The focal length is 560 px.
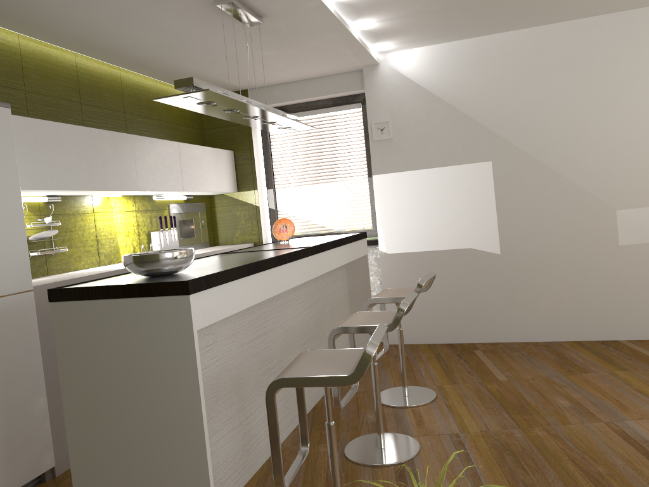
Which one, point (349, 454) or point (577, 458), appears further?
point (349, 454)

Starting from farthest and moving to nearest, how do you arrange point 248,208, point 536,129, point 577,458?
1. point 248,208
2. point 536,129
3. point 577,458

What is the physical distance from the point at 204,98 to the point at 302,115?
299 cm

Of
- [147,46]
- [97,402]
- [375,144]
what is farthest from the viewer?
[375,144]

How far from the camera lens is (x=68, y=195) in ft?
13.3

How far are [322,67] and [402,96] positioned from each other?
79 cm

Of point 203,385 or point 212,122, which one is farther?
point 212,122

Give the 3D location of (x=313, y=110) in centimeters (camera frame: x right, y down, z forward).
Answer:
(-11, -138, 581)

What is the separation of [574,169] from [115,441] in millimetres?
4202

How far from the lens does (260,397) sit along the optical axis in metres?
3.11

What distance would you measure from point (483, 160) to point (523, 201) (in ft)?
1.65

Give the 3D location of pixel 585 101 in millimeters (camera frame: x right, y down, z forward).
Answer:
(2214, -1208, 4772)

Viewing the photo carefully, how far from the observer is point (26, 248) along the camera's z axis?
3.07 meters

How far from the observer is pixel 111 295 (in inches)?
87.0

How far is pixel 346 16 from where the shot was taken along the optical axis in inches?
162

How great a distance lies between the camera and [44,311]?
3.17 metres

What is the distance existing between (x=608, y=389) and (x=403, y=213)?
232cm

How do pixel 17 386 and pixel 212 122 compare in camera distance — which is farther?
pixel 212 122

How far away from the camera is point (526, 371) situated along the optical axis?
4.24 meters

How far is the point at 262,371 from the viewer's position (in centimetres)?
316

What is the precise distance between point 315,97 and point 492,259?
233 centimetres

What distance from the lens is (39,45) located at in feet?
12.8

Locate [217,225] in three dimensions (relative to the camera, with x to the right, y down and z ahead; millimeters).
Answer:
(-1152, -194, 6025)
